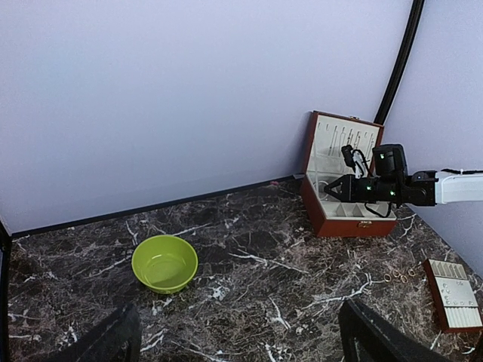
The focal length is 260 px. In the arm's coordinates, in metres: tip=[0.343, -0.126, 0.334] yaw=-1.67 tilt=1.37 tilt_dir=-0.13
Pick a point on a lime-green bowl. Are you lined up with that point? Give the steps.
Lime-green bowl: pixel (164, 260)
Spot straight below the gripper: below the image
Error right in the image ≈ -0.089 m
Error up in the image ≈ 0.238 m
Image right, in the arm's axes = (cos(yaw), sin(yaw)) = (cos(-1.67), sin(-1.67)) = (-0.099, -0.995)
Image up, in the arm's axes = (-sin(yaw), cos(yaw)) = (0.995, -0.099)
Move = error right × image right + error up × image up = -0.089 × (-0.099, -0.995) + 0.238 × (0.995, -0.099) = (0.246, 0.065) m
New position = tip + move = (0.343, -0.126) + (0.246, 0.065) = (0.589, -0.061) m
Length of the move = √(0.246² + 0.065²) = 0.254 m
Lined up (within 0.02 m)? 0.254 ≥ 0.02, so no
